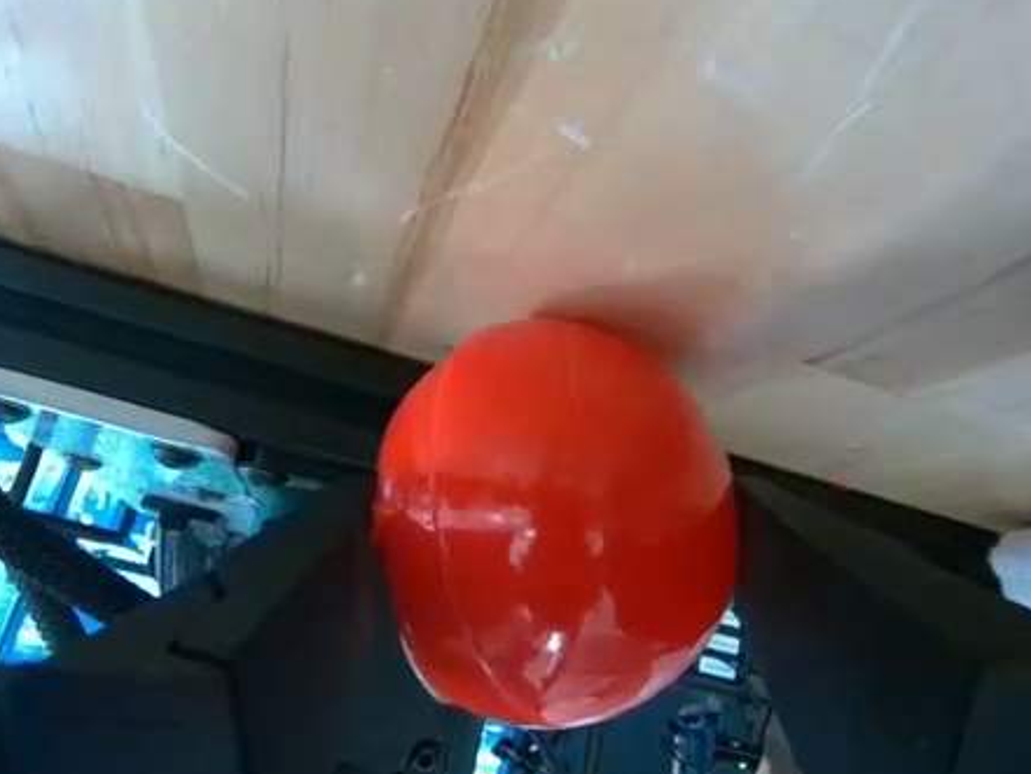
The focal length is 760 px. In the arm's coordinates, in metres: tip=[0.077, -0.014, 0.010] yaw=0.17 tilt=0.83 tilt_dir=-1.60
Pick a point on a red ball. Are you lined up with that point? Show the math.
Red ball: at (555, 522)
Spot straight below the gripper: (579, 340)
Error right in the picture ≈ 0.000 m
Error up in the picture ≈ 0.022 m (measured in the arm's xy plane; from this camera angle, the point appears below the landing spot)
Picture right, in the arm's axes = (cos(yaw), sin(yaw)) = (cos(0.17), sin(0.17)) = (0.986, 0.169)
Picture up, in the arm's axes = (-sin(yaw), cos(yaw)) = (-0.169, 0.986)
Move = error right × picture right + error up × picture up = 0.000 × (0.986, 0.169) + 0.022 × (-0.169, 0.986) = (-0.004, 0.022) m
New position = tip + move = (0.077, -0.014) + (-0.004, 0.022) = (0.073, 0.008) m
Distance to move = √((-0.004)² + 0.022²) = 0.022 m
Lined up (within 0.02 m)? 0.022 ≥ 0.02, so no
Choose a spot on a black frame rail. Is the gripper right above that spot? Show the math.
Black frame rail: at (59, 293)
Spot straight below the gripper: (579, 340)
Error right in the picture ≈ -0.088 m
Error up in the picture ≈ -0.004 m
Picture right, in the arm's axes = (cos(yaw), sin(yaw)) = (cos(0.17), sin(0.17)) = (0.986, 0.169)
Picture up, in the arm's axes = (-sin(yaw), cos(yaw)) = (-0.169, 0.986)
Move = error right × picture right + error up × picture up = -0.088 × (0.986, 0.169) + (-0.004) × (-0.169, 0.986) = (-0.086, -0.019) m
New position = tip + move = (0.077, -0.014) + (-0.086, -0.019) = (-0.009, -0.033) m
Distance to move = √((-0.086)² + (-0.019)²) = 0.088 m
Lined up (within 0.02 m)? 0.088 ≥ 0.02, so no
